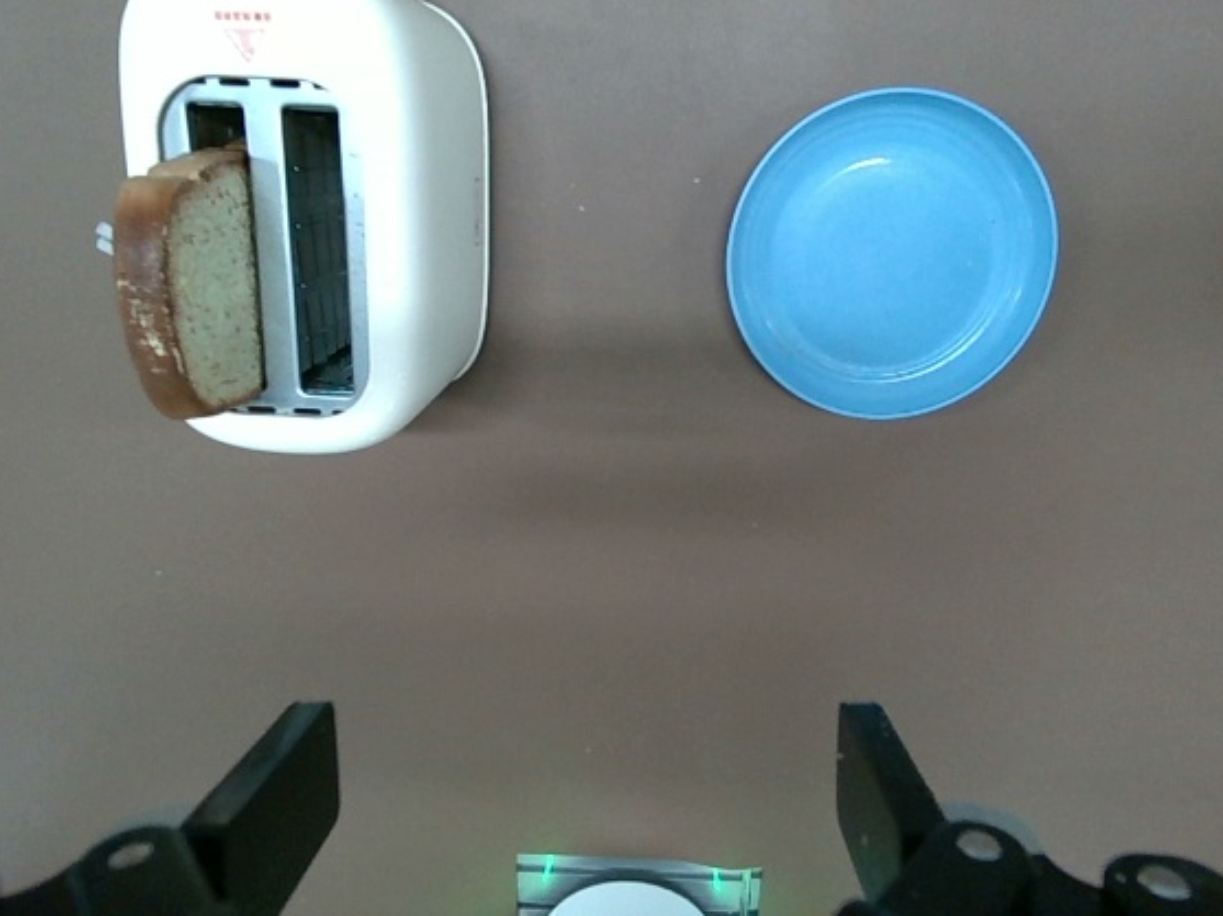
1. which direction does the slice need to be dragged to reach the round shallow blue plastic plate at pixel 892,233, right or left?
right
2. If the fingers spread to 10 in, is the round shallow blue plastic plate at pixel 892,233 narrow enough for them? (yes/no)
yes
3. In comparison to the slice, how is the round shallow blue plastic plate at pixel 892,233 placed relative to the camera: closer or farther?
farther
